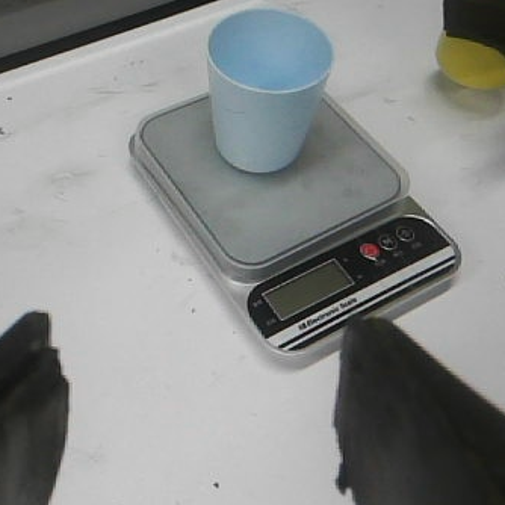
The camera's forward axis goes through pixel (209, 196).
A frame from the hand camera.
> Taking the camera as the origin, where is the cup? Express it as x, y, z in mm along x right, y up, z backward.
[39, 88, -469]
